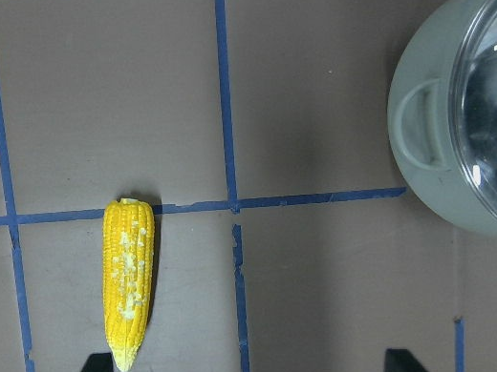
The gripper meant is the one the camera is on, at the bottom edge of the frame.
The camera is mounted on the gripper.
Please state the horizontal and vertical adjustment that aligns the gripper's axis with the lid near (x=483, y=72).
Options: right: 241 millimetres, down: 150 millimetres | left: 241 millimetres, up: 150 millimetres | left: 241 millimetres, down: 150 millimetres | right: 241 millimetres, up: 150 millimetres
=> right: 241 millimetres, up: 150 millimetres
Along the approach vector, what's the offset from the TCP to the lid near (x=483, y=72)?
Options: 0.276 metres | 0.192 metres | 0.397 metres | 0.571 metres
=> 0.276 metres
